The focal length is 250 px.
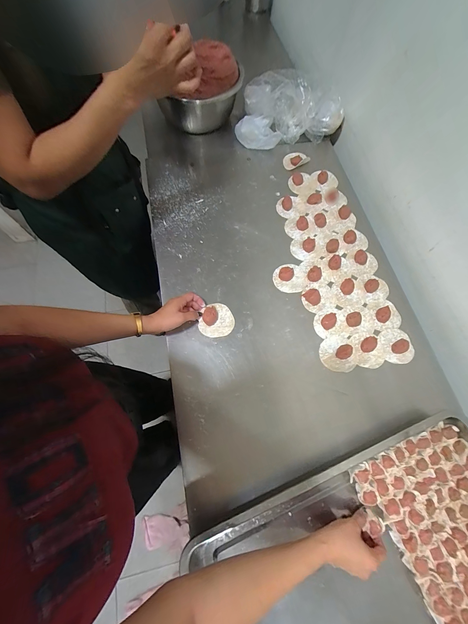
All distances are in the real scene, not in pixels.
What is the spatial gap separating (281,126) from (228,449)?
907mm

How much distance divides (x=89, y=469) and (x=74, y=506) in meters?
0.026

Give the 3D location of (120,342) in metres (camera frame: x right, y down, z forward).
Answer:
(-0.525, 0.143, 1.153)

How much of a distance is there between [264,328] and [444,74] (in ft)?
2.267

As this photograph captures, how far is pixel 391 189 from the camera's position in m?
0.686

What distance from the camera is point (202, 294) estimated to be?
24.20 inches

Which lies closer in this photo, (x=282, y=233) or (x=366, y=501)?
(x=366, y=501)

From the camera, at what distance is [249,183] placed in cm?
73.4

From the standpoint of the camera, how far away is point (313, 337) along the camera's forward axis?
583 mm

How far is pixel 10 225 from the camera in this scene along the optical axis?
143.2 centimetres

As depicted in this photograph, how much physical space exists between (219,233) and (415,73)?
0.612 m

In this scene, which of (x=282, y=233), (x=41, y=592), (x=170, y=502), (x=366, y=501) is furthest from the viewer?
(x=170, y=502)

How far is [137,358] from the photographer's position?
1.201 metres

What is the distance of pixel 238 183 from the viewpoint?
734 millimetres

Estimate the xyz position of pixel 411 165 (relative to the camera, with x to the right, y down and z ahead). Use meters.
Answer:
(0.459, -0.378, 0.642)

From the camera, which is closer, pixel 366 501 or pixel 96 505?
pixel 96 505

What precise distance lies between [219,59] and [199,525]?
110.0 cm

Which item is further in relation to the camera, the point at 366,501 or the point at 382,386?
the point at 382,386

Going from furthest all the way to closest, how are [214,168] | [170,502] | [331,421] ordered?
[170,502]
[214,168]
[331,421]

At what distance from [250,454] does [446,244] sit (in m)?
0.630

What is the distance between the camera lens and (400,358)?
0.569 m

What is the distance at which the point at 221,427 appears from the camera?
51.0 cm

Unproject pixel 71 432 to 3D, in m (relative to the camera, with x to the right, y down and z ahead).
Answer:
(-0.132, 0.098, 0.203)
